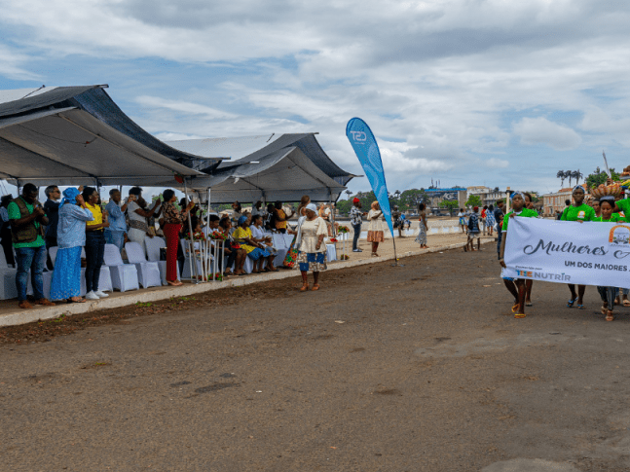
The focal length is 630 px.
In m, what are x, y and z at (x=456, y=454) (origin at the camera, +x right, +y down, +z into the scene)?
(0.90, 1.39, 3.97)

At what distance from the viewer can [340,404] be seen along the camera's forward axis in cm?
507

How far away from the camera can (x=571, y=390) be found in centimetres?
520

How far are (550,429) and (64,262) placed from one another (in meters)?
8.08

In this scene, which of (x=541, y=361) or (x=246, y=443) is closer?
(x=246, y=443)

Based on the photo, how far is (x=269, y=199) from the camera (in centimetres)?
2065

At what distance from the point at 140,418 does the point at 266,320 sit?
4.35 m

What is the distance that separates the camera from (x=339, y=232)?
2778cm

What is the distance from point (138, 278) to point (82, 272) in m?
1.35

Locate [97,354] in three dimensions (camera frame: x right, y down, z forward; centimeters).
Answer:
(-239, 131, 707)

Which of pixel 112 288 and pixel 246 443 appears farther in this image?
pixel 112 288

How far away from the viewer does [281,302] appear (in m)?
11.1

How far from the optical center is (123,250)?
12.3m

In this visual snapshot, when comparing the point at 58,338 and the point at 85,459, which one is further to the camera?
the point at 58,338

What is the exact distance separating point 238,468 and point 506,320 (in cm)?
556

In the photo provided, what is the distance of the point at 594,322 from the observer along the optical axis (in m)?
8.21

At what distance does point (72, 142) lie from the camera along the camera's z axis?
11271mm

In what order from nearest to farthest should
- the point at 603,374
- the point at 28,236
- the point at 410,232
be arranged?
1. the point at 603,374
2. the point at 28,236
3. the point at 410,232

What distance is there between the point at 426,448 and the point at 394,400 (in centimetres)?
103

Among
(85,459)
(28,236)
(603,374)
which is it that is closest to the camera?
(85,459)

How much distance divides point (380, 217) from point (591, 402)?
1739cm

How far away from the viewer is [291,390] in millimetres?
5478

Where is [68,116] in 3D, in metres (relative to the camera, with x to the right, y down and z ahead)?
(-3.74, -1.82, 9.78)
